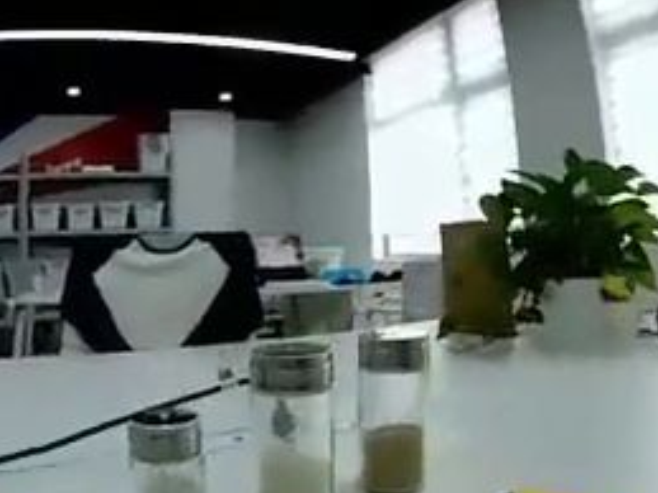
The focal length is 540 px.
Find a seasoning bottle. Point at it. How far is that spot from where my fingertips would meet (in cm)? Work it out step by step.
Where the fingertips would meet: pixel (245, 474), depth ≈ 12.4 cm
Seasoning bottle: pixel (293, 374), depth ≈ 32.3 cm
Forward = object depth - fingertip depth = 32.3 - 12.4 = 19.9 cm
Right of the fingertips ≈ 2.6 cm
Down from the fingertips ≈ 1.5 cm
Total distance = √(forward² + right² + down²) = √(19.9² + 2.6² + 1.5²) = 20.1 cm
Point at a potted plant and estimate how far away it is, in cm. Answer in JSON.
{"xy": [575, 235], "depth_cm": 83.8}
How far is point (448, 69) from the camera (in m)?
3.42
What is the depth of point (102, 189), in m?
5.02
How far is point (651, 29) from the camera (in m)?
1.90
